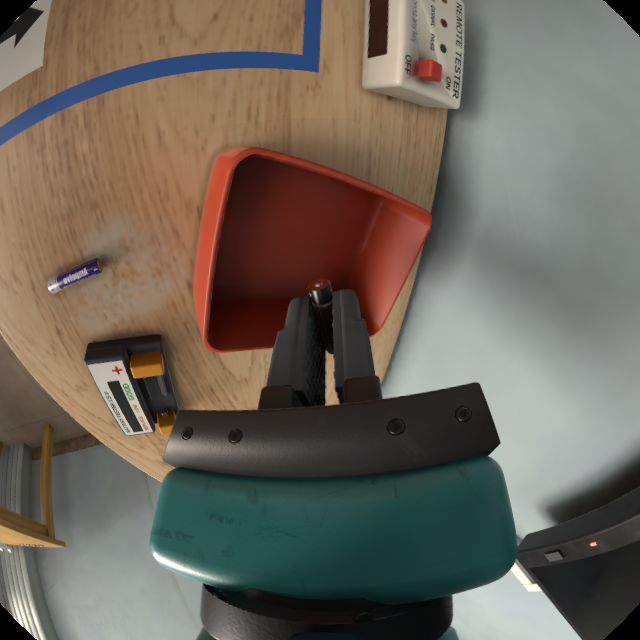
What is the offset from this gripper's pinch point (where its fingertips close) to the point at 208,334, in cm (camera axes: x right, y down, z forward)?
(-7.0, 0.7, 1.1)

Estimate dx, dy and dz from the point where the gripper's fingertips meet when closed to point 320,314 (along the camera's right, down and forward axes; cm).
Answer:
(-0.4, -0.4, -1.1)

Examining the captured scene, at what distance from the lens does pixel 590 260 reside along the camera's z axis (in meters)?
0.116

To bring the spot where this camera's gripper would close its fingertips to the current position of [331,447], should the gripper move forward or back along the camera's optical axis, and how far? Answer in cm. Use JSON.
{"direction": "back", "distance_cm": 7.4}

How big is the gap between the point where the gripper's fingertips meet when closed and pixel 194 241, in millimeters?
104

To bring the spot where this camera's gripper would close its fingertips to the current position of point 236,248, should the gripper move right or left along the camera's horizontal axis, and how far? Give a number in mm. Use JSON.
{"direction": "left", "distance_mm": 62}

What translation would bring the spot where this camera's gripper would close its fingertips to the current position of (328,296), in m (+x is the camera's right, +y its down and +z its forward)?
(-0.001, -0.012, -0.016)

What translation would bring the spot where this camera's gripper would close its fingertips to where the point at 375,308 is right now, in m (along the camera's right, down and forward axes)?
(0.041, -0.011, 0.079)

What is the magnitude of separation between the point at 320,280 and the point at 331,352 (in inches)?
1.68

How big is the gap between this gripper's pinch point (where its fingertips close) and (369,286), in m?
0.096

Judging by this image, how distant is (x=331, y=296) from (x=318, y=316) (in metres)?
0.012

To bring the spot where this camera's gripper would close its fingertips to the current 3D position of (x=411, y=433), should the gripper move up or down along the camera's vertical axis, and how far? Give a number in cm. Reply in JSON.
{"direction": "down", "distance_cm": 2.6}

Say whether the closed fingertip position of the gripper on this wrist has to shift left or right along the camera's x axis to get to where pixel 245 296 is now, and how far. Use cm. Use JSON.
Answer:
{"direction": "left", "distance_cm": 6.2}

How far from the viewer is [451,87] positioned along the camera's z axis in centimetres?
11.4

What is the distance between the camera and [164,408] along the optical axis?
8.11 inches

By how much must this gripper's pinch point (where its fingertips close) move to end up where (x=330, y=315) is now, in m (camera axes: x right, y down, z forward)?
(0.000, -0.003, -0.010)

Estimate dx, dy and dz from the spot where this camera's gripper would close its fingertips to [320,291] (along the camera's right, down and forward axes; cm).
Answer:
(-0.4, -1.4, -2.0)

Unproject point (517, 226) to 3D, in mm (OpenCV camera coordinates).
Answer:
(174, -82, 170)

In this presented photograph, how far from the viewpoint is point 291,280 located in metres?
0.206
